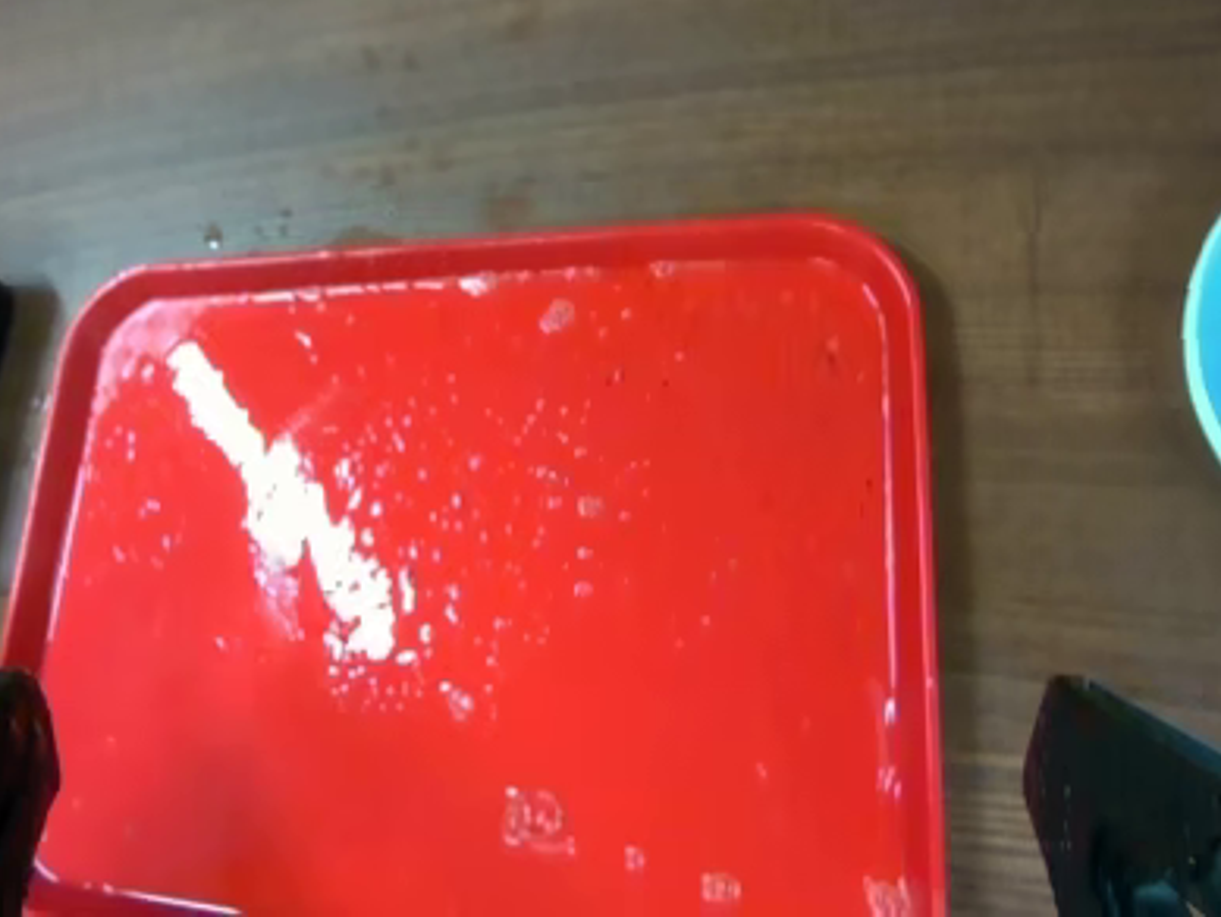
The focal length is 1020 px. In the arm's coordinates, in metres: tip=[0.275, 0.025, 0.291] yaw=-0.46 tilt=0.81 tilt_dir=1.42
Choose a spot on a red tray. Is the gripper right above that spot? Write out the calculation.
Red tray: at (469, 629)
Spot straight below the gripper: (790, 705)
Gap right in the picture ≈ -0.126 m
Gap up in the picture ≈ 0.028 m
Picture right, in the arm's axes = (cos(yaw), sin(yaw)) = (cos(-0.46), sin(-0.46)) = (0.896, -0.444)
Picture up, in the arm's axes = (-sin(yaw), cos(yaw)) = (0.444, 0.896)
Move = gap right * picture right + gap up * picture up = -0.126 * (0.896, -0.444) + 0.028 * (0.444, 0.896) = (-0.100, 0.081) m
New position = tip + move = (0.275, 0.025) + (-0.100, 0.081) = (0.175, 0.106) m
Distance to move = sqrt((-0.100)^2 + 0.081^2) = 0.129 m
Lined up (within 0.02 m)? 0.129 >= 0.02, so no
